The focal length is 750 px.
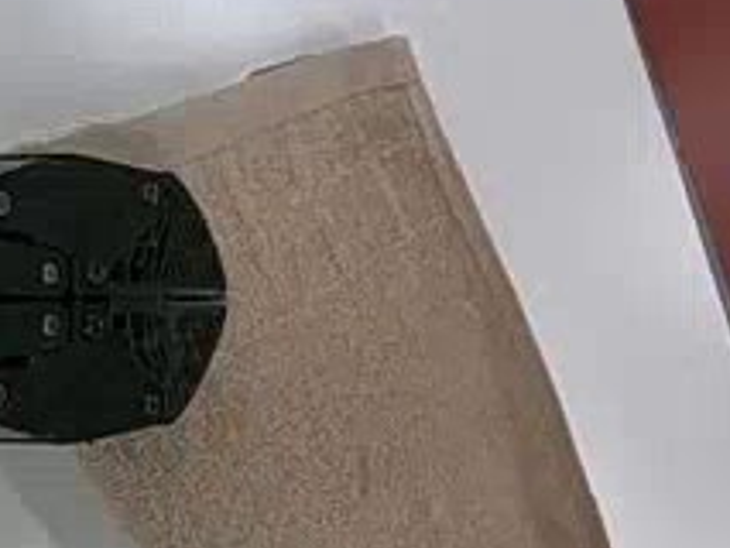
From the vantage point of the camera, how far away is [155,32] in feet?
0.794

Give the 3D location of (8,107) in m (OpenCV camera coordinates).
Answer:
(-0.094, -0.044, 0.214)

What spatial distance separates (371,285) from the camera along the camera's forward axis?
265 millimetres

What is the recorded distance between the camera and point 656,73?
6.552 ft

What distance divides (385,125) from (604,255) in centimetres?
15.3

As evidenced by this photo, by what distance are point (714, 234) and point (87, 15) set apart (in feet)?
7.135

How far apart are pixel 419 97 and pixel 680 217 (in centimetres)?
20.7

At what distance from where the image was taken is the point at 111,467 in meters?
0.209

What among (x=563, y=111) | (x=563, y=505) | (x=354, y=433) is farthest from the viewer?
(x=563, y=111)

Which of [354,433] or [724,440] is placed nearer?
[354,433]

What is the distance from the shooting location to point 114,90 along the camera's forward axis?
23.2cm

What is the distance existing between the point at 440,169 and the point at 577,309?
111mm

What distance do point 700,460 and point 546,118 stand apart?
0.705 ft

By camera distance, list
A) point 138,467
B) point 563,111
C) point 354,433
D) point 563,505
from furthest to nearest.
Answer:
point 563,111 → point 563,505 → point 354,433 → point 138,467

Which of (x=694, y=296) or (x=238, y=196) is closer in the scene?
(x=238, y=196)

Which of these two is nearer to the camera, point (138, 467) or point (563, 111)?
point (138, 467)

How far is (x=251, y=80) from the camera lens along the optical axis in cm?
25.0

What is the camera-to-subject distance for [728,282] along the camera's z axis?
2111 mm

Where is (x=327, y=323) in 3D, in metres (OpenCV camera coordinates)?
(-0.012, 0.017, 0.252)

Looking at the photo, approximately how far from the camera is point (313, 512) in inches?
9.44

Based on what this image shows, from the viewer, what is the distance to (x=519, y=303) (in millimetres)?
306

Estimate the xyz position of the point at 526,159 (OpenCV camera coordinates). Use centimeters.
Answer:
(7.5, -5.3, 34.1)

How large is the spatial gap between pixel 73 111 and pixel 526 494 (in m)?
0.212
